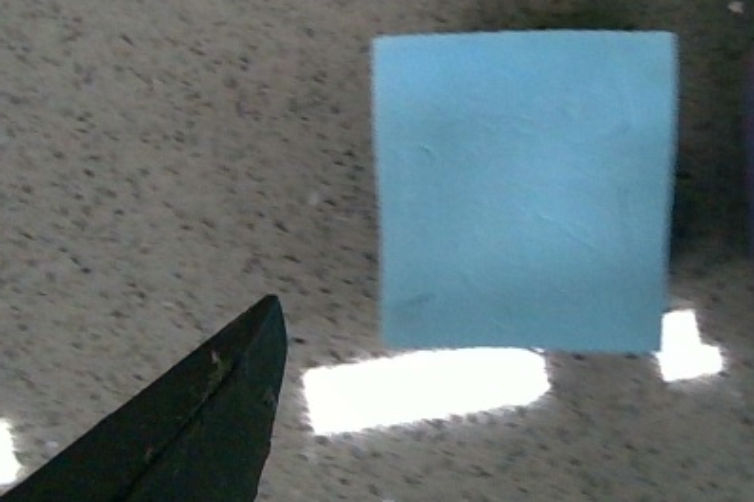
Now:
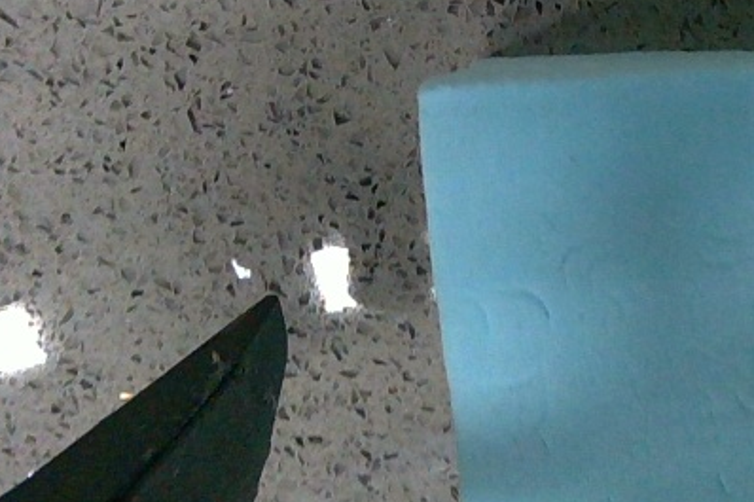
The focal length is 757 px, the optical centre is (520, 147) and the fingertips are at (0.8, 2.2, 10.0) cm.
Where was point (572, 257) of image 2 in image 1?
[448, 128]
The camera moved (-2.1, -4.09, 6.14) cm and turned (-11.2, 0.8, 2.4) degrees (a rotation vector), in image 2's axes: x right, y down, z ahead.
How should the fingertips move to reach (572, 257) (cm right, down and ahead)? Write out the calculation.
Same point in image 1: (448, 128)
Lens distortion: small
Without the rotation = (448, 128) rotated by (11.2, -0.8, -2.4) degrees = (432, -19)
Parallax in y = -19 − 257 = -276 px
Pixels from centre = -19 − 147 = -166 px
Depth = (focal length × move down − pixels from centre × move ahead) / parallax = (757 × (-4.09) − (-166) × 6.14) / (-276) = (-3096.13 − (-1019.24)) / (-276) = -2076.89 / (-276) = 7.5 cm
Right of the camera = (x − centre x) × depth / focal length = (572 − 520) × 7.5 / 757 = 0.5 cm
Down from the camera = (y − centre y) × depth / focal length = (257 − 147) × 7.5 / 757 = 1.1 cm
From the fingertips = (right, down, depth) − fingertips = (0.5, 1.1, 7.5) − (0.8, 2.2, 10.0) = (-0.3, -1.1, -2.5) cm
Between the fingers? no
